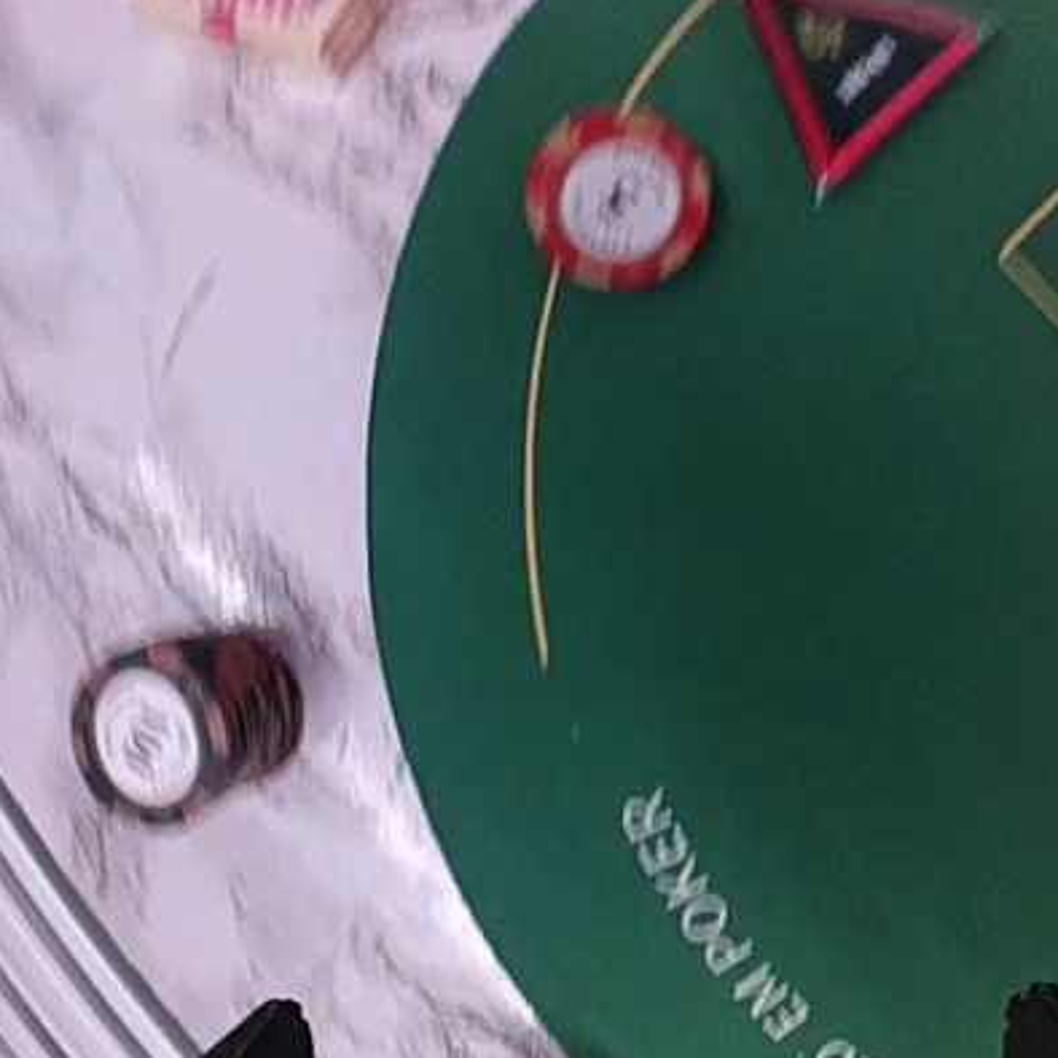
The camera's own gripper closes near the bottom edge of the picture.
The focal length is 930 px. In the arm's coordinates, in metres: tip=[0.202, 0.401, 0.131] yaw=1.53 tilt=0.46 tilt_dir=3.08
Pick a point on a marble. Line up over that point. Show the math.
Marble: at (114, 237)
Spot straight below the gripper: (655, 817)
Gap right in the picture ≈ -0.141 m
Gap up in the picture ≈ 0.146 m
Picture right, in the arm's axes = (cos(yaw), sin(yaw)) = (cos(1.53), sin(1.53)) = (0.041, 0.999)
Picture up, in the arm's axes = (-sin(yaw), cos(yaw)) = (-0.999, 0.041)
Move = gap right × picture right + gap up × picture up = -0.141 × (0.041, 0.999) + 0.146 × (-0.999, 0.041) = (-0.152, -0.135) m
Goal = tip + move = (0.202, 0.401) + (-0.152, -0.135) = (0.050, 0.266) m
Distance to move = √((-0.152)² + (-0.135)²) = 0.203 m
Lined up to begin with (within 0.02 m)? 0.203 ≥ 0.02, so no
